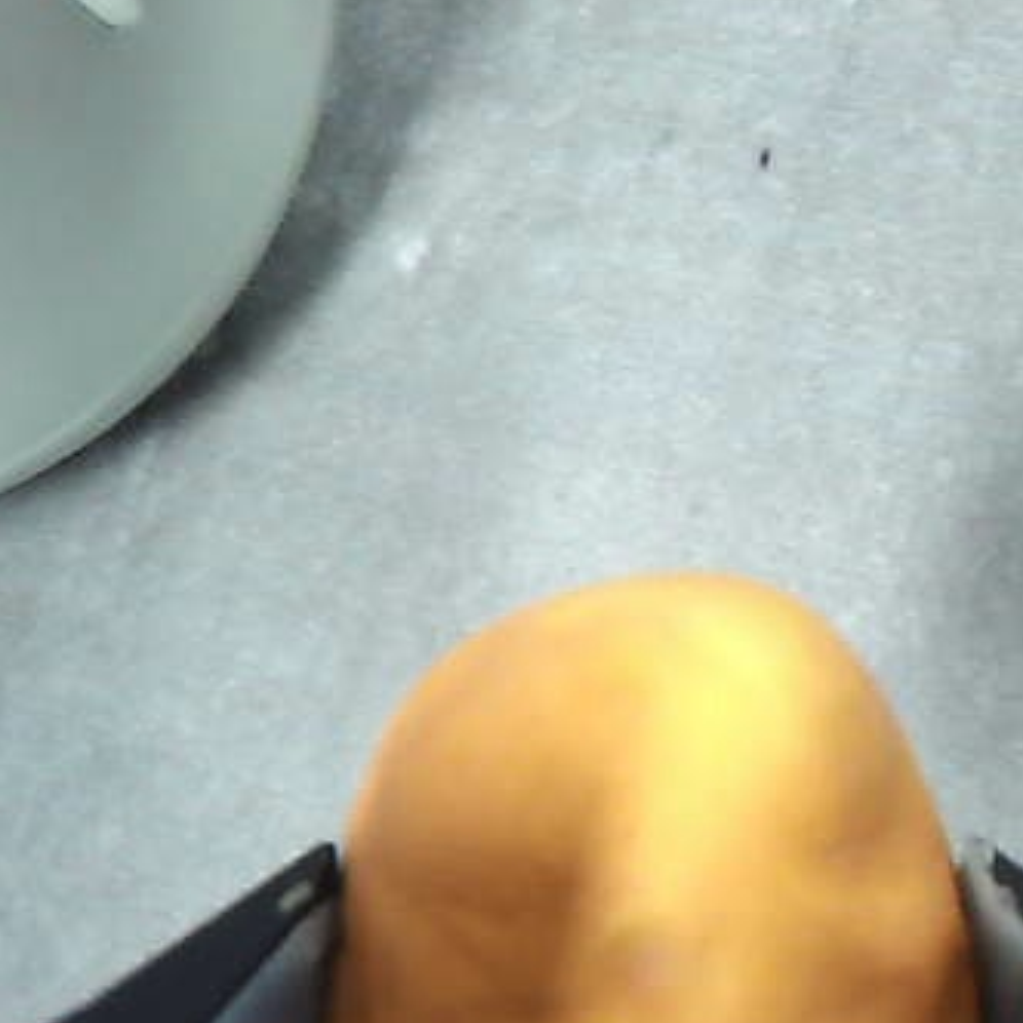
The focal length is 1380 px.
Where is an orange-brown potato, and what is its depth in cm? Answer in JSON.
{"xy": [651, 972], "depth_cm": 9.5}
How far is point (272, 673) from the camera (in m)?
0.324
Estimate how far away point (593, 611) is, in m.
0.119
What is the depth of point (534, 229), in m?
0.329
